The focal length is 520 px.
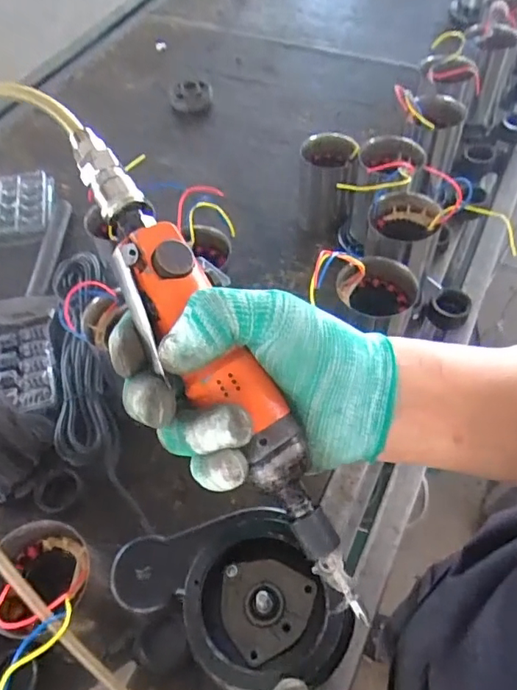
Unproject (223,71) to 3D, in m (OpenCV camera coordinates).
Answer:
(-0.077, -0.607, 1.184)

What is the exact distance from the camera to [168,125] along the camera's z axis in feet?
3.256

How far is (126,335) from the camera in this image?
25.0cm

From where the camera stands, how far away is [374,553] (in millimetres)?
587

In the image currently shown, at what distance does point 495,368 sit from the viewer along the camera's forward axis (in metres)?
0.313

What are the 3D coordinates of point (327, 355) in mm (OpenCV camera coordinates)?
(32, 5, 245)

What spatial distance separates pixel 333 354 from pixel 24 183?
885 millimetres

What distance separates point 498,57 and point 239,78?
0.553m

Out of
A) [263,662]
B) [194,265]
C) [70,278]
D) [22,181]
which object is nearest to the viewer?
[194,265]

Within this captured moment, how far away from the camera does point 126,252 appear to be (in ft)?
0.821

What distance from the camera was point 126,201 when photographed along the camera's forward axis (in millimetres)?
262

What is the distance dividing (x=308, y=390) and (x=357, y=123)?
96.4 cm

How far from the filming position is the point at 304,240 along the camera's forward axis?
2.885ft

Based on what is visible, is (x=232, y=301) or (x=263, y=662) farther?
(x=263, y=662)

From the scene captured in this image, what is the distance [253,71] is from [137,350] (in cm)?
111.4

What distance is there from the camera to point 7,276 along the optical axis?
34.31 inches

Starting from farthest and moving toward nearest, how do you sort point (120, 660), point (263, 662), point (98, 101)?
point (98, 101), point (120, 660), point (263, 662)

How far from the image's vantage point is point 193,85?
1094mm

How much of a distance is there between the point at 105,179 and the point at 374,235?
1.525 ft

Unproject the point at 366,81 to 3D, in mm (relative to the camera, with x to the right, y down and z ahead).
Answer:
(231, -562, 1140)

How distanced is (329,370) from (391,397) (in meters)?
0.046

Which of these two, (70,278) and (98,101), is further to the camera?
(98,101)
